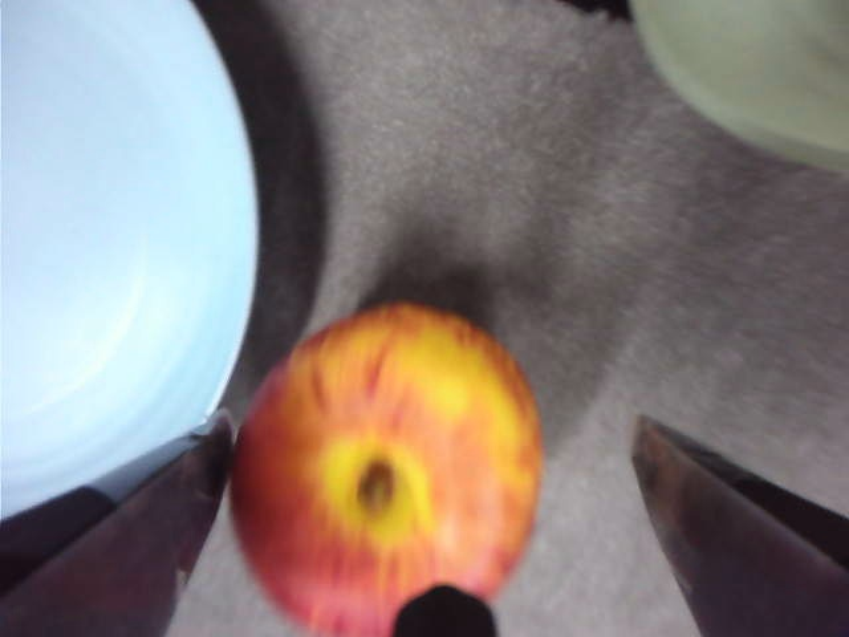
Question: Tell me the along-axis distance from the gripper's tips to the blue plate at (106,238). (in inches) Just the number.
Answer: 2.2

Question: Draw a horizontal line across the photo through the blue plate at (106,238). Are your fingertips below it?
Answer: yes

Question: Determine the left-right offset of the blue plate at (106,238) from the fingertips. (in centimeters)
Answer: 9.5 left

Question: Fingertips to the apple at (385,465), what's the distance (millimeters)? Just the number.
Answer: 21

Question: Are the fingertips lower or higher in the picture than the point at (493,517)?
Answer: higher

